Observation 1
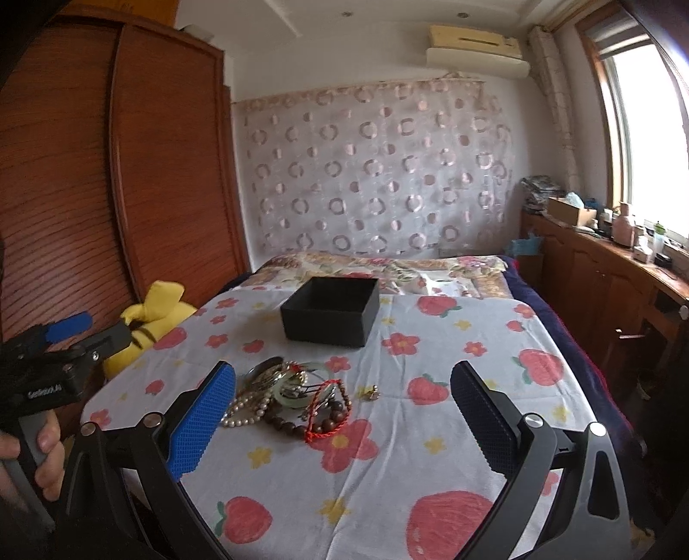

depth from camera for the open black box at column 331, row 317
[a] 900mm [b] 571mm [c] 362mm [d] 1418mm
c
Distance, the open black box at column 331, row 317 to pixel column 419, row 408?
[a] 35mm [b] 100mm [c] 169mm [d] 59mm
c
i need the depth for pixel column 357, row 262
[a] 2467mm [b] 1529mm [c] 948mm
b
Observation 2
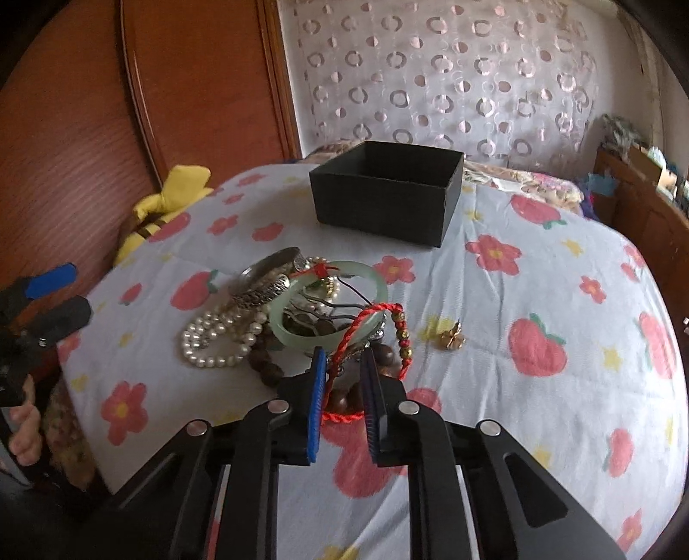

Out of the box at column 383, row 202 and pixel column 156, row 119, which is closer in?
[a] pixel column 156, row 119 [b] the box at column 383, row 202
b
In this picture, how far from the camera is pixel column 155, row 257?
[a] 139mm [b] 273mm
b
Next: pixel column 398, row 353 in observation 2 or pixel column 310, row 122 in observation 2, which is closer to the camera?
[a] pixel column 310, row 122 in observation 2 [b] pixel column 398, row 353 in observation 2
b
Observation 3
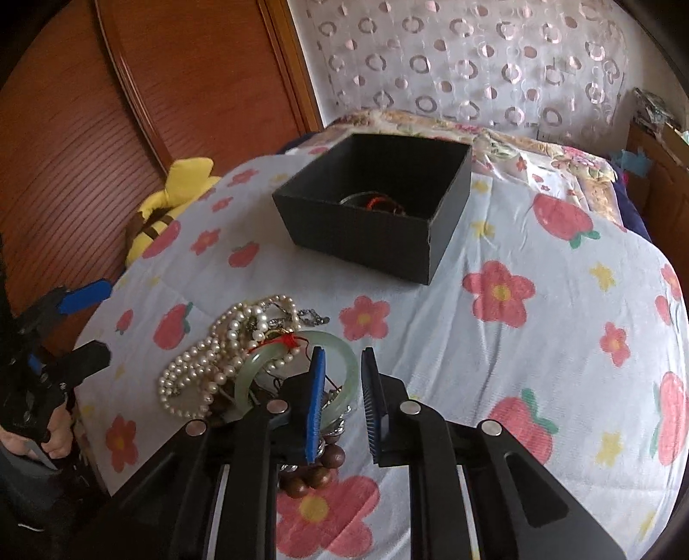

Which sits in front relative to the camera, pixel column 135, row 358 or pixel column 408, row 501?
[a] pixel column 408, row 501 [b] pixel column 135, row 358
a
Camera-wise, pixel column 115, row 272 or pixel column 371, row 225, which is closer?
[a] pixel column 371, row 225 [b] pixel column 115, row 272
a
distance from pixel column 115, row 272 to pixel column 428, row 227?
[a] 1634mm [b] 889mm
b
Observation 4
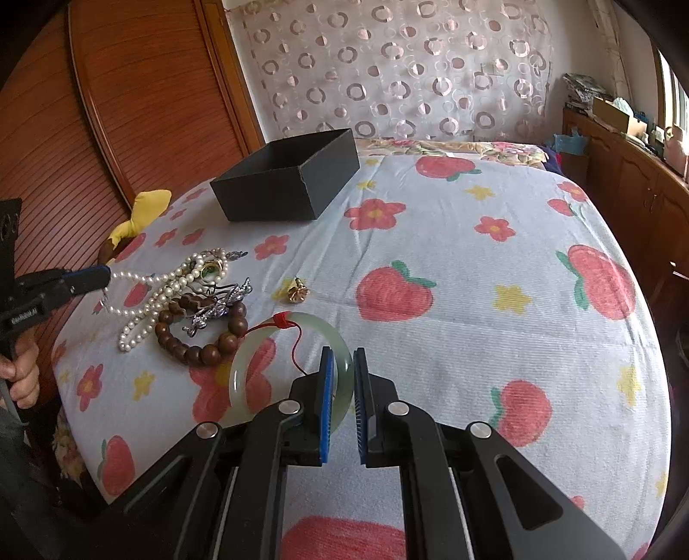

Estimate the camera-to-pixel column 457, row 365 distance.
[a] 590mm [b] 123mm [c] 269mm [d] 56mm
b
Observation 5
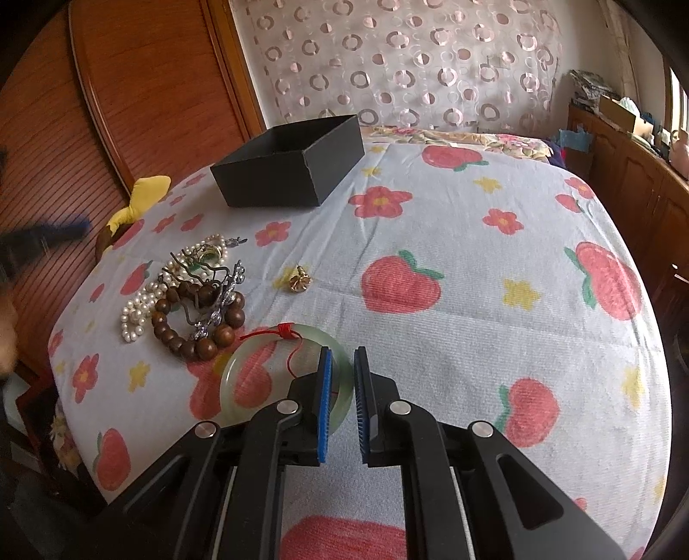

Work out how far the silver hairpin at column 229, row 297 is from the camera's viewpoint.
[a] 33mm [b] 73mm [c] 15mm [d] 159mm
d
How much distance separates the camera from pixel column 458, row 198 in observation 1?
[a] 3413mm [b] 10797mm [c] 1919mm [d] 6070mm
c
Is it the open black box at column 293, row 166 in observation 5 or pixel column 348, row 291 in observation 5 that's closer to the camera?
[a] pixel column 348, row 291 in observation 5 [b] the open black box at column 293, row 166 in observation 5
a
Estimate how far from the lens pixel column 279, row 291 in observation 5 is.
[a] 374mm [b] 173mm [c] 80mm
b
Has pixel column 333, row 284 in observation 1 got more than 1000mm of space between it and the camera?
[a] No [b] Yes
a
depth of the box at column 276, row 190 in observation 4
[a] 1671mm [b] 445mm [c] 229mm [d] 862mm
c
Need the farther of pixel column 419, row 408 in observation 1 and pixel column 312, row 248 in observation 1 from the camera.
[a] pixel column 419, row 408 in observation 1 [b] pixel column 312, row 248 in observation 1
b
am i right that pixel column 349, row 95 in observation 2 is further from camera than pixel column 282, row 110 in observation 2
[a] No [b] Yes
b
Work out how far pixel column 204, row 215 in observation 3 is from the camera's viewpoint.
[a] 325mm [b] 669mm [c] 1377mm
a
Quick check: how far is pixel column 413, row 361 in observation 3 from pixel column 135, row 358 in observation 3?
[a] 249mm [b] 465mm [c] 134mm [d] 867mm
a
